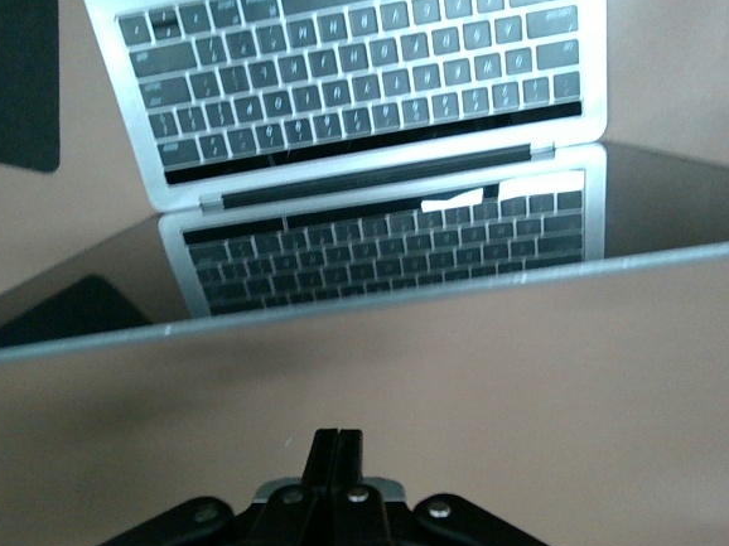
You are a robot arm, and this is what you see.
**Question:** Which lies at a shorter distance from the camera: the spot at pixel <1, 9> or the spot at pixel <174, 322>?
**Answer:** spot at pixel <174, 322>

**Question:** From the camera, how far is the spot at pixel <700, 59>? Report lengths in centimeters. Just the number.
**Answer:** 29.7

**Question:** I need the actual distance from the spot at pixel <339, 117> to the spot at pixel <174, 322>, not the on-screen one. Report lengths in centimeters. Just the number.
**Answer:** 16.7

**Question:** What distance separates the spot at pixel <339, 117> from the camera? Report lengths in centimeters. Just the number.
**Answer:** 30.8

**Question:** The spot at pixel <148, 160> — depth? Report lengths in centimeters. Just the number.
**Answer:** 32.1

**Question:** For this image, determine the depth of the spot at pixel <376, 73>. Report lengths in centimeters. Just the number.
**Answer:** 29.9

**Question:** How far from the camera would you say the spot at pixel <540, 322> is? Report lengths in centimeters. Just the number.
**Answer:** 35.8

